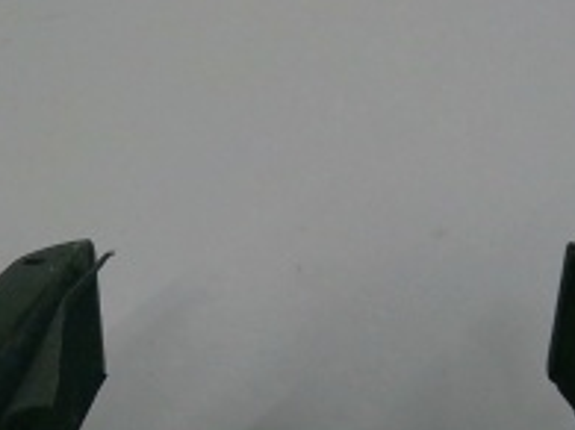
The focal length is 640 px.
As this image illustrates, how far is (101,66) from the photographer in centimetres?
20.1

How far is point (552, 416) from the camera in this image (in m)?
0.123

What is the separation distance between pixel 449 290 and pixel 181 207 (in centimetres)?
6.9

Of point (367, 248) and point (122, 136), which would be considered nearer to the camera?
point (367, 248)

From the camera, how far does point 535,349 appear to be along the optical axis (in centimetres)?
13.2

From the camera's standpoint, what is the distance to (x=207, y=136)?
0.177 m

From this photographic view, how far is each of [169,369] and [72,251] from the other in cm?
4.9

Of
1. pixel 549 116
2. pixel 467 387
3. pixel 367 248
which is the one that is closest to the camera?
pixel 467 387

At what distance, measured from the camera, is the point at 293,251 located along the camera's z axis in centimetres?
15.1

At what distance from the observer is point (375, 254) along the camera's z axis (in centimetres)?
14.9

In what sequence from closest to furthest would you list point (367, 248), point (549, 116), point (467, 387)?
point (467, 387)
point (367, 248)
point (549, 116)

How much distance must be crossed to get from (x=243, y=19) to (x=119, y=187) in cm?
7.5

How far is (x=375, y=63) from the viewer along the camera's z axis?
0.190 meters

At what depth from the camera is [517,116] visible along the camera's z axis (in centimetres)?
17.3

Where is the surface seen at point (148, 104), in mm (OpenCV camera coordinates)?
(-41, -32, 188)

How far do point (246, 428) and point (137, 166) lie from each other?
8.0 cm

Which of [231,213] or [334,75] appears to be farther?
[334,75]

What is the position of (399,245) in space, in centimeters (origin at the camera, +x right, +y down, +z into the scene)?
(2.6, 0.7, 15.0)

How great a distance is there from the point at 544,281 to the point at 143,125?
113mm

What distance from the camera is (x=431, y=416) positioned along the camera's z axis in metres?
0.124

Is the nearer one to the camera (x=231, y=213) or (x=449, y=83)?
(x=231, y=213)

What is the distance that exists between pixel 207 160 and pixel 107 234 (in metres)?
0.033

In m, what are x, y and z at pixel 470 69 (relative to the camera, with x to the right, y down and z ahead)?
(0.052, -0.041, 0.186)
